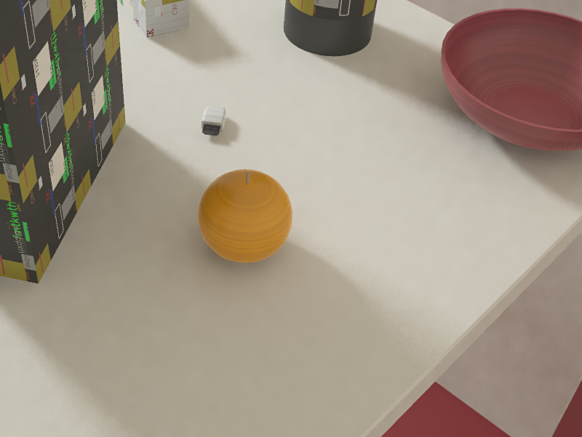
Query: Estimate depth: the bowl near (x=519, y=76).
[a] 51 cm
[b] 227 cm
[c] 84 cm
[d] 138 cm
Result: [c]
Query: Estimate depth: the plug near (x=213, y=120).
[a] 182 cm
[b] 48 cm
[c] 117 cm
[d] 75 cm
Result: [d]
Query: Estimate depth: pixel (x=58, y=188).
[a] 63 cm
[b] 135 cm
Result: [a]
Query: Estimate depth: pixel (x=431, y=432).
[a] 141 cm
[b] 77 cm
[c] 42 cm
[d] 258 cm
Result: [a]
Query: Estimate depth: pixel (x=483, y=298).
[a] 99 cm
[b] 65 cm
Result: [b]
Query: Estimate depth: pixel (x=19, y=262).
[a] 19 cm
[b] 61 cm
[c] 11 cm
[d] 34 cm
Result: [b]
Query: Which object, pixel (x=548, y=349) or pixel (x=498, y=54), has more distance to the camera?
[a] pixel (x=498, y=54)
[b] pixel (x=548, y=349)
Result: [b]
Query: i need the depth for pixel (x=92, y=180)
[a] 70 cm
[b] 180 cm
[c] 43 cm
[d] 112 cm
Result: [a]
